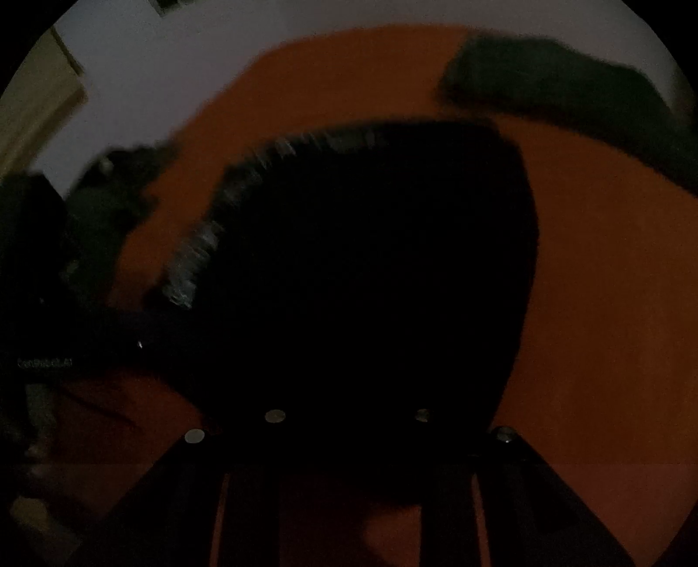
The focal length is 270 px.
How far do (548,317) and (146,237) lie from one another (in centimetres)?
54.1

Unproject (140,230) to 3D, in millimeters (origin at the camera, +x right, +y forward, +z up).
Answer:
(-397, 392, 127)

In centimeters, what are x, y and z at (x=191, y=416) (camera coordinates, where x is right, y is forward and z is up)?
(-13.3, 18.5, -10.3)

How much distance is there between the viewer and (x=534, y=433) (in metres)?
0.115

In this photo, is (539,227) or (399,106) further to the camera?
(399,106)

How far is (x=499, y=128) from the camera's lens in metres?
0.211

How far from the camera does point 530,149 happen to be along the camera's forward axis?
19.4 cm

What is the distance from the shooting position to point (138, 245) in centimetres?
36.4

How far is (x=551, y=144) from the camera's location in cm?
18.7

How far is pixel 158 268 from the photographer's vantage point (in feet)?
0.979

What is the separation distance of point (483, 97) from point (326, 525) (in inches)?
16.54

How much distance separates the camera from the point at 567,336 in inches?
5.17

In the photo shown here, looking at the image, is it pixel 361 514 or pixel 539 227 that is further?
pixel 539 227

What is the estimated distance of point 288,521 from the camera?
127 millimetres

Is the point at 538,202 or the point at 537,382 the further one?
the point at 538,202

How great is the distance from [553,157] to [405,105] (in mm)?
187

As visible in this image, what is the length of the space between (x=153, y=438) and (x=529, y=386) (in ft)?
1.041
